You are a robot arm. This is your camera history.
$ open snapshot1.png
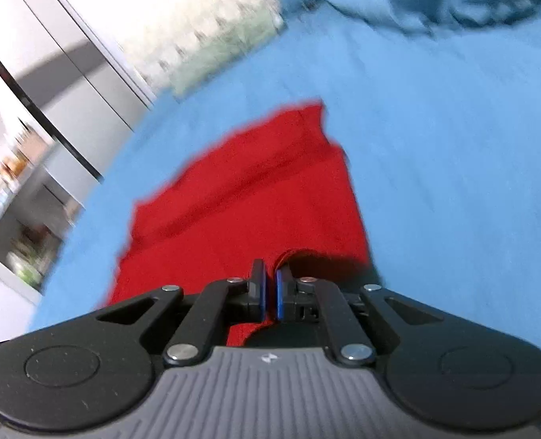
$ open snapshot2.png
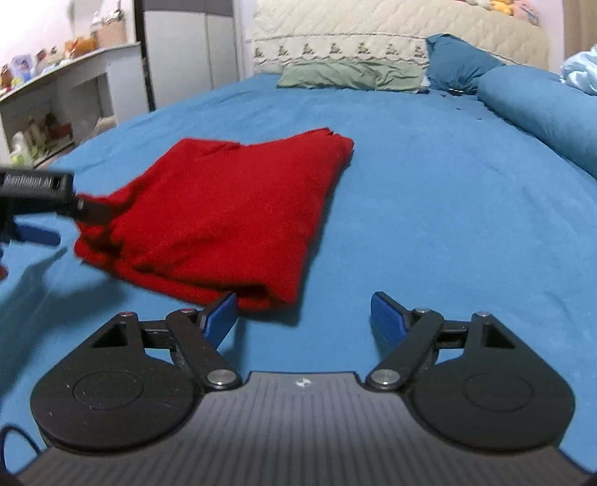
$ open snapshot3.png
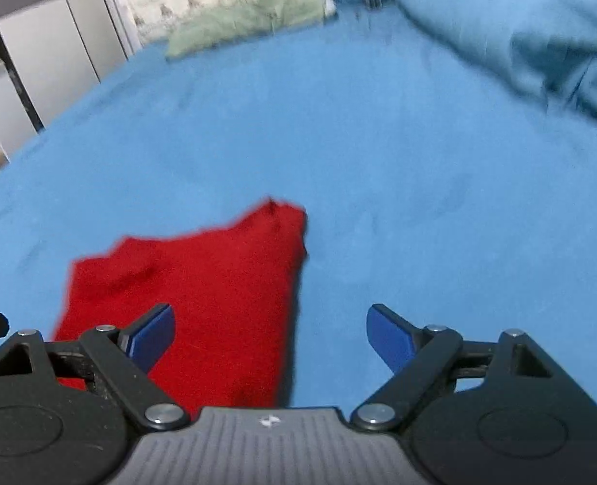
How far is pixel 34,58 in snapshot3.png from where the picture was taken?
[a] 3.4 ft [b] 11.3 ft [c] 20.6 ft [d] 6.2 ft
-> a
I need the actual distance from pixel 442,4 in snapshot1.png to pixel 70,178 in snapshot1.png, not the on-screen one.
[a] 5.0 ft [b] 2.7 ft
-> a
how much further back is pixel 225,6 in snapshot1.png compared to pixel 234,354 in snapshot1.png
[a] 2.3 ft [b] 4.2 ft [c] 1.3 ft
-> b
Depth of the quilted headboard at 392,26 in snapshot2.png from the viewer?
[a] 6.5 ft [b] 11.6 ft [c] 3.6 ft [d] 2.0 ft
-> c
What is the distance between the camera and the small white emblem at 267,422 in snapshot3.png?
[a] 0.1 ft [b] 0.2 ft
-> b
